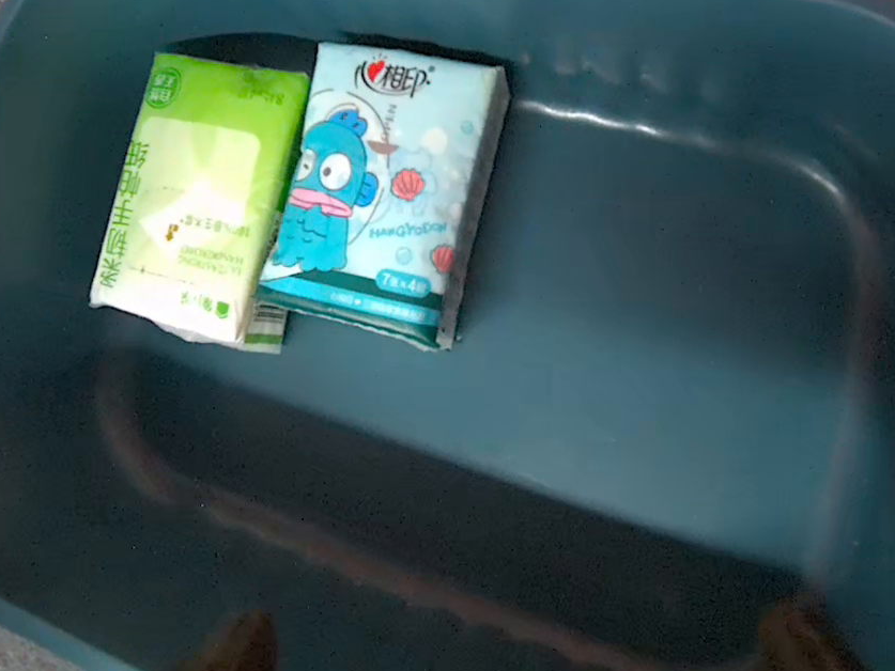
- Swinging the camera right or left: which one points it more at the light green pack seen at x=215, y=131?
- left
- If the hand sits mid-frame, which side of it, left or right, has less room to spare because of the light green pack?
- left
